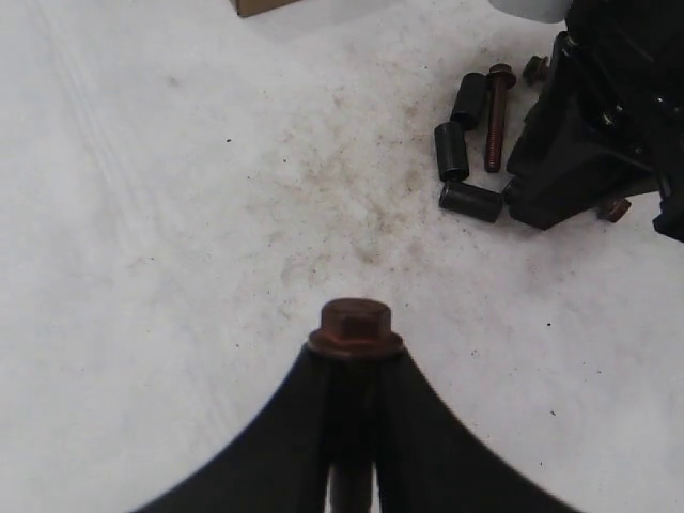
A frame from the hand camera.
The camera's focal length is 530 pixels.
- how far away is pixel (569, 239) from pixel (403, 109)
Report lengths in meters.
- approximately 0.13 m
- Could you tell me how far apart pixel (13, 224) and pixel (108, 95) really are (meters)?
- approximately 0.09 m
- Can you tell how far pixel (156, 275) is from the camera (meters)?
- approximately 0.28 m
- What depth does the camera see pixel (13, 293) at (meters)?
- approximately 0.27 m
